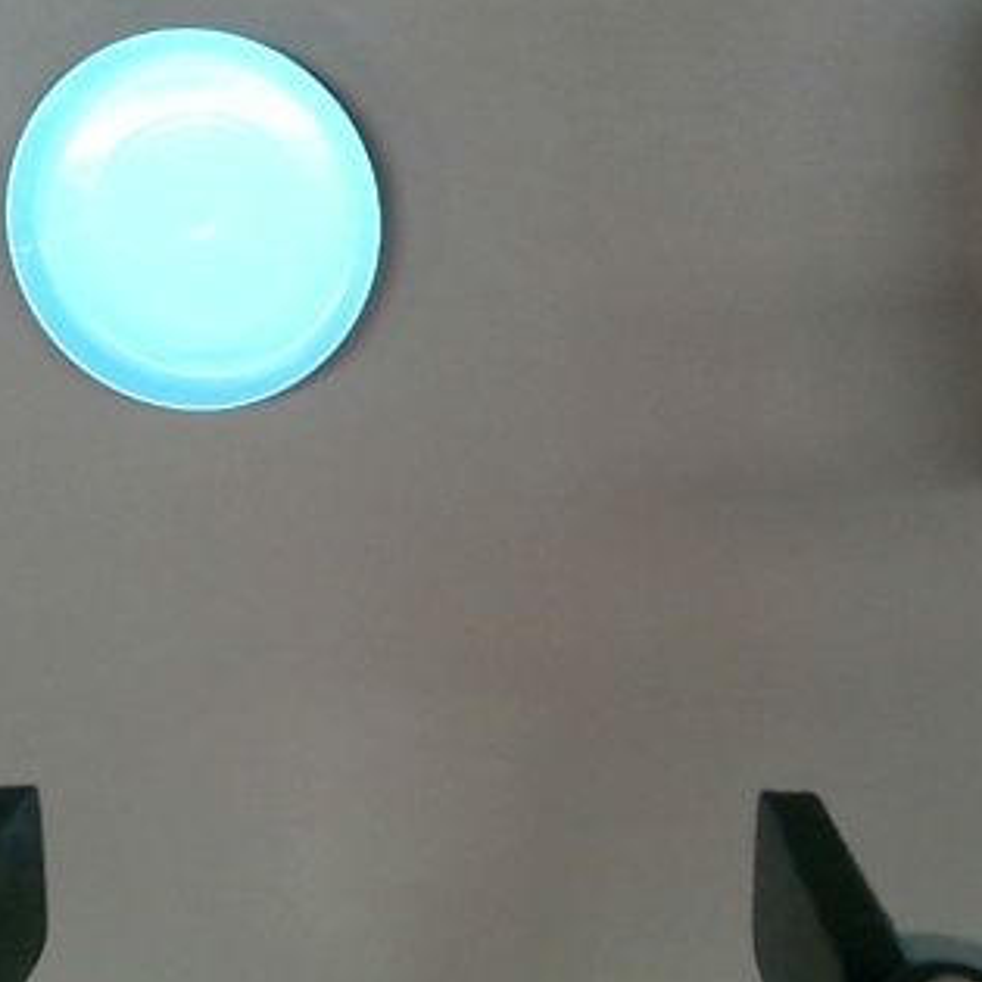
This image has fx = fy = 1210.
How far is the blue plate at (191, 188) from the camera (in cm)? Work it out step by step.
Physical size: about 18.5 cm
Edge pixels: (193, 29), (193, 409)
Size in pixels = 409 - 29 = 380 px
Depth = focal length * physical size / size in pixels = 1210 * 18.5 / 380 = 58.9 cm
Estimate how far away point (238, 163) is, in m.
0.592
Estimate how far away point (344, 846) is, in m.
0.670
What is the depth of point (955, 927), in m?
0.670
